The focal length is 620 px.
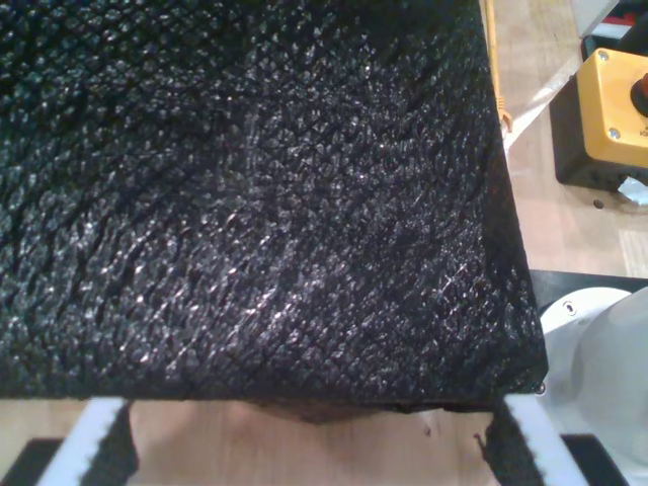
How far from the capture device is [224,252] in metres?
0.253

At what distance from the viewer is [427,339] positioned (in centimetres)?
25.8

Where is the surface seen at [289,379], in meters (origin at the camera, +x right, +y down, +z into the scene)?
(-0.014, 0.052, 0.243)

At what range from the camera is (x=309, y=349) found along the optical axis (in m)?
0.247

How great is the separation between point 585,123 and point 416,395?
0.774 feet

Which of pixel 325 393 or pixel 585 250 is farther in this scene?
pixel 585 250

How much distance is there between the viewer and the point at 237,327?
24.3 centimetres

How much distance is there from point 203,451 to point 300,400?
0.095 meters

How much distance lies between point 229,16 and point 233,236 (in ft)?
0.413

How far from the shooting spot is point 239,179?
269 mm

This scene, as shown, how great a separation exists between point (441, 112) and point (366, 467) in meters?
0.188

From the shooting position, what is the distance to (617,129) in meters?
0.374

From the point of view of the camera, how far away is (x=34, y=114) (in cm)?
26.2

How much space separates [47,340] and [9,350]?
0.51 inches

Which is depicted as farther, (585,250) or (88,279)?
(585,250)

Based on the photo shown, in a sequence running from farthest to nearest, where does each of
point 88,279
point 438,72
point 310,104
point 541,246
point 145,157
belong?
1. point 541,246
2. point 438,72
3. point 310,104
4. point 145,157
5. point 88,279

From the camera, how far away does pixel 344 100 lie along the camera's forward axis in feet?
0.995

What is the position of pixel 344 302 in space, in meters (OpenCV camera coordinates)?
(0.008, 0.023, 0.256)

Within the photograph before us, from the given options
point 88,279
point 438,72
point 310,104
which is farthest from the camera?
point 438,72

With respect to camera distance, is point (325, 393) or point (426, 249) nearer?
point (325, 393)

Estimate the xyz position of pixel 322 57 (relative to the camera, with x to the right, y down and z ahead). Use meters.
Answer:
(-0.001, -0.096, 0.314)

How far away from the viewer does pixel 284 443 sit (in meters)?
0.322

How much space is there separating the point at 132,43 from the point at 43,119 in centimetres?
5.9
